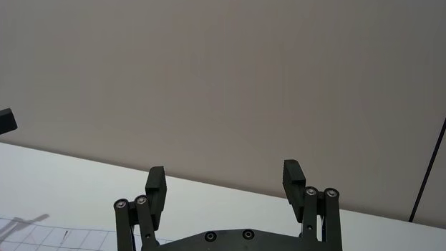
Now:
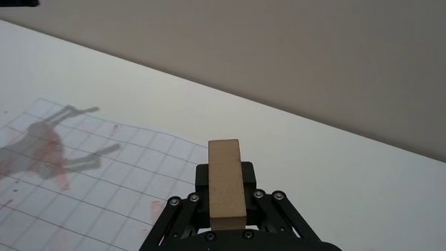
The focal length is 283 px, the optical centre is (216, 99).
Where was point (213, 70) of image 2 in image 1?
[160, 159]
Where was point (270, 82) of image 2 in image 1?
[212, 164]
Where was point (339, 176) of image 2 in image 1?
hidden
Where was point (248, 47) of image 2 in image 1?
[188, 137]
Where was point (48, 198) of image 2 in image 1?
out of view
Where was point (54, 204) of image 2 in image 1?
out of view
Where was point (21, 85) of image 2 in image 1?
out of view
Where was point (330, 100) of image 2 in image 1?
[265, 173]
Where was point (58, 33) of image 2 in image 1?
[6, 139]
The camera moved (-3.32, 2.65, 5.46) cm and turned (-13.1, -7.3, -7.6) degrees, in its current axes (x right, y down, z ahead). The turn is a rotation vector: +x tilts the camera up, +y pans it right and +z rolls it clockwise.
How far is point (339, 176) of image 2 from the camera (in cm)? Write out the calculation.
Match in image 1: hidden, so can't triangulate
Estimated depth ~ 33.0 cm
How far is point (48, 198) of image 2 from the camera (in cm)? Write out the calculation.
Match in image 1: out of view, so can't triangulate
Estimated depth ~ 28.6 cm
